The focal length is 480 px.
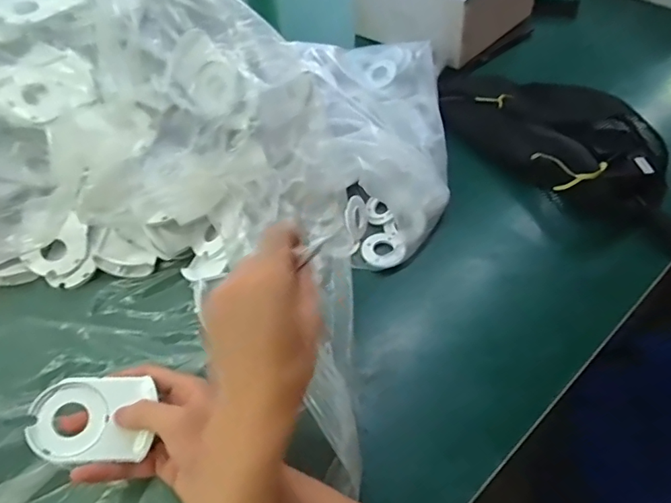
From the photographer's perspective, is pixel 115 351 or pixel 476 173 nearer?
pixel 115 351

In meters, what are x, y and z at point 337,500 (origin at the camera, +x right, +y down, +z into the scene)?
(0.002, 0.165, 0.318)

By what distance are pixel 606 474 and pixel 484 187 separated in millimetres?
718

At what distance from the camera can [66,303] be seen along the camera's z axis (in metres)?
0.478

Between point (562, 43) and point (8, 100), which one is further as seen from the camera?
point (562, 43)

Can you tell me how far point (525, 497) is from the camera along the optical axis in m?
0.909

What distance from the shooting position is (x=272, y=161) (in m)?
0.517

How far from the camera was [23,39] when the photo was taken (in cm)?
47.6

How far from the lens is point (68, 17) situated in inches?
19.17

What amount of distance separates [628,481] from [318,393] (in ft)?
2.782

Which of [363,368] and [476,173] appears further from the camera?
[476,173]

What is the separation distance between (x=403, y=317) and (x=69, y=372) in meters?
0.303

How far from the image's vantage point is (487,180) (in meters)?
0.555

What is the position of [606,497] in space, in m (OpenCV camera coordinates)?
(0.516, 0.470, 0.907)

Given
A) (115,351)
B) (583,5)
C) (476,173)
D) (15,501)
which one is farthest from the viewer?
(583,5)

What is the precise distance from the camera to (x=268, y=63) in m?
0.504

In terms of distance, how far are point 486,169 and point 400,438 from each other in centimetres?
32.8

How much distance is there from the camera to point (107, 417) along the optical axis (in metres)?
0.354

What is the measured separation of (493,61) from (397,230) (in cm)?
47.4

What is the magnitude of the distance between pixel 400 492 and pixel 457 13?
571 mm

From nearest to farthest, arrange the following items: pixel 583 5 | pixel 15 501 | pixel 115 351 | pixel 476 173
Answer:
pixel 15 501, pixel 115 351, pixel 476 173, pixel 583 5

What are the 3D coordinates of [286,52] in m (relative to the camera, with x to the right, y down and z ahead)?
(-0.049, -0.203, 0.491)

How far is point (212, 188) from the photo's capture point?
46.0 cm
